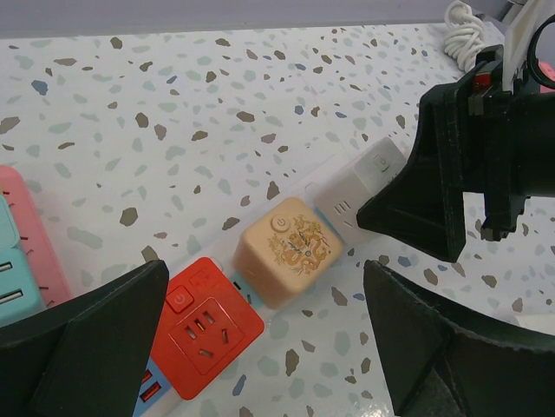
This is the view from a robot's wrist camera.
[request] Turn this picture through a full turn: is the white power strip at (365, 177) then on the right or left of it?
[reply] Right
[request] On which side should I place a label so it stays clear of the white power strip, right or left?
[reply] Left
